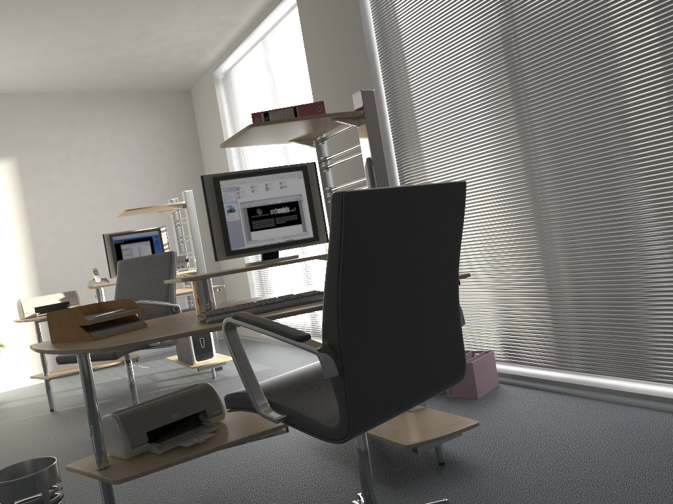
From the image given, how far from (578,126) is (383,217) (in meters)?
1.73

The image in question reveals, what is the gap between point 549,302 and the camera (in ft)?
9.82

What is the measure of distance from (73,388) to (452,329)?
4.64 metres

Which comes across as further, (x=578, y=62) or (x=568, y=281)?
(x=568, y=281)

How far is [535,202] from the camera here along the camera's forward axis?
2.97 metres

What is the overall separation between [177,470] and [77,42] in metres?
3.94

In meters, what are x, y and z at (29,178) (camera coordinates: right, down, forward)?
(-3.18, -0.76, 6.04)

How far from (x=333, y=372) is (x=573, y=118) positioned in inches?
77.6

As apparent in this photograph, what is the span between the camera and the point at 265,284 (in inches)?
240

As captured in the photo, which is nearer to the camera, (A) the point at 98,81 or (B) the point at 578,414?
(B) the point at 578,414

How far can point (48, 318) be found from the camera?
2.22 meters

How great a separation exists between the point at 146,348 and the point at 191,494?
125 centimetres

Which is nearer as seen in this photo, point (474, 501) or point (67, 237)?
point (474, 501)

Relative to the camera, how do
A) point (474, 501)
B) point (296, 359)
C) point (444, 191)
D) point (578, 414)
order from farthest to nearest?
point (296, 359)
point (578, 414)
point (474, 501)
point (444, 191)

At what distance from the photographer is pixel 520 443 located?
2.36 metres

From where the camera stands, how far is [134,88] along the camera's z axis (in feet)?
21.4

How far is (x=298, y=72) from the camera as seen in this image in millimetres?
4847

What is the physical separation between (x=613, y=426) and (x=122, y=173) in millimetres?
5649

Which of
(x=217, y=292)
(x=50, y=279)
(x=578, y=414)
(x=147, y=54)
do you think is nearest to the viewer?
(x=578, y=414)

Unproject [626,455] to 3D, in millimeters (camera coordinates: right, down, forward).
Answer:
(1041, 734, 2096)

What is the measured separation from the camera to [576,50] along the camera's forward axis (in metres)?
2.65

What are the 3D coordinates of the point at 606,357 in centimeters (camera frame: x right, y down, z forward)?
(128, 50, 275)

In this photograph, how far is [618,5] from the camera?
2.44 m
